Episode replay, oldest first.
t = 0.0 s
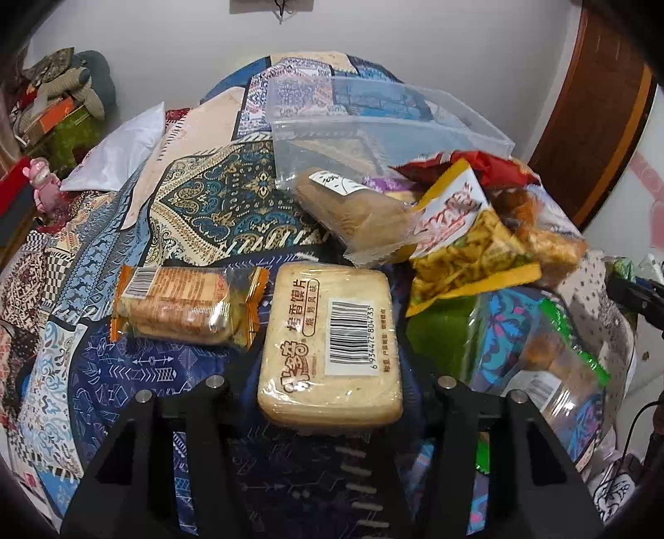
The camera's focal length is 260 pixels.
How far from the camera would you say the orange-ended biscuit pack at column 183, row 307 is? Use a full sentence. The camera is separated from the orange-ended biscuit pack at column 183, row 307 by 115 mm.
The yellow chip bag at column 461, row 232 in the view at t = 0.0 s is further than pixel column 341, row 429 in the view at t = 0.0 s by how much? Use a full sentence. Along the optical axis, the yellow chip bag at column 461, row 232 in the view at t = 0.0 s is offset behind pixel column 341, row 429 in the view at t = 0.0 s by 31 mm.
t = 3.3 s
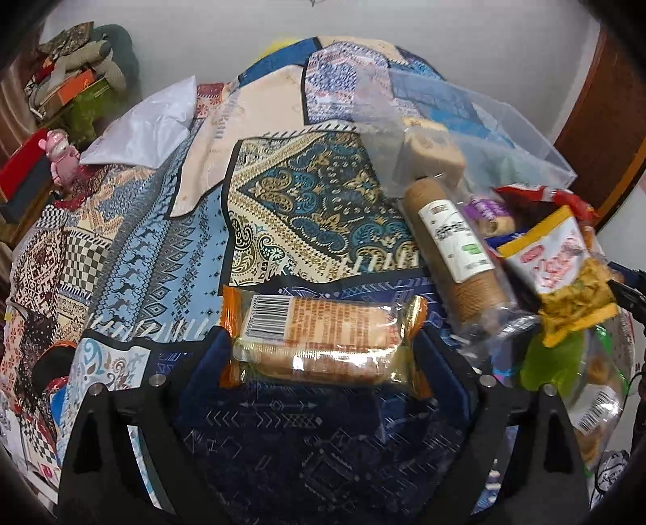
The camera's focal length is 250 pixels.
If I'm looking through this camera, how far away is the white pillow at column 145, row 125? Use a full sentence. Seen from the camera, the white pillow at column 145, row 125 lies at a depth of 510 mm.
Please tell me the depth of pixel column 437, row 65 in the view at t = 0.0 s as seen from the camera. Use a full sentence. Pixel column 437, row 65 in the view at t = 0.0 s lies at roughly 1063 mm from the camera.
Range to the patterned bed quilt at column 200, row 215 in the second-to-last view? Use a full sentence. The scene depth at the patterned bed quilt at column 200, row 215 in the second-to-last view is 203 mm.
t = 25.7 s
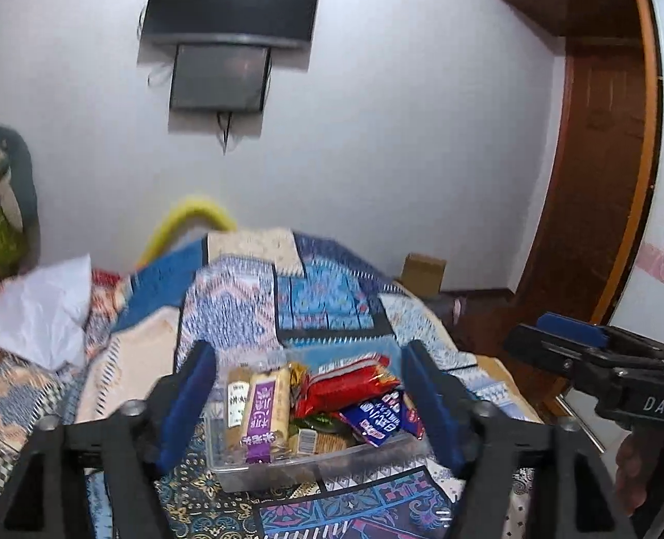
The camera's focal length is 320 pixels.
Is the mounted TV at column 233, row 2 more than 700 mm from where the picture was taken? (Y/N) Y
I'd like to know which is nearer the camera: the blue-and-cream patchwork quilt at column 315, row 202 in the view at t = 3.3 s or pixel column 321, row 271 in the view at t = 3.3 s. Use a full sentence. Comparing the blue-and-cream patchwork quilt at column 315, row 202 in the view at t = 3.3 s with pixel column 321, row 271 in the view at t = 3.3 s, the nearer to the camera is pixel column 321, row 271 in the view at t = 3.3 s.
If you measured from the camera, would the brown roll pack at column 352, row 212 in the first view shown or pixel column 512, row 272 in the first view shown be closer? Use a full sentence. Of the brown roll pack at column 352, row 212 in the first view shown and pixel column 512, row 272 in the first view shown, the lower depth value goes to pixel column 512, row 272 in the first view shown.
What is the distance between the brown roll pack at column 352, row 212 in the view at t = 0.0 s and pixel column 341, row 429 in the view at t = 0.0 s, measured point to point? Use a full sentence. The segment joining the brown roll pack at column 352, row 212 in the view at t = 0.0 s and pixel column 341, row 429 in the view at t = 0.0 s has a length of 100 mm.
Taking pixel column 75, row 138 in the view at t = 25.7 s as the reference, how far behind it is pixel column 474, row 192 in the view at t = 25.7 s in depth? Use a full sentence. The additional distance from the camera to pixel column 474, row 192 in the view at t = 25.7 s, beyond pixel column 75, row 138 in the view at t = 25.7 s, is 722 mm.
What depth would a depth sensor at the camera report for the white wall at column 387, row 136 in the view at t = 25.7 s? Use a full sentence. The estimated depth of the white wall at column 387, row 136 in the view at t = 25.7 s from the camera is 1431 mm.
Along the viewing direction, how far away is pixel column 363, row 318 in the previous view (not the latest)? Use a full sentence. Pixel column 363, row 318 in the previous view (not the latest) sits 111 mm from the camera.
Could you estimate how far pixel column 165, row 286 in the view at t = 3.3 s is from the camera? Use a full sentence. The z-distance from the camera to pixel column 165, row 286 in the view at t = 3.3 s is 164 mm.
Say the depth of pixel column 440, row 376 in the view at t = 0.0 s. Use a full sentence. In camera coordinates, pixel column 440, row 376 in the view at t = 0.0 s has a depth of 77 mm.
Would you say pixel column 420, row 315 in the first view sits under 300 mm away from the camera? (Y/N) Y
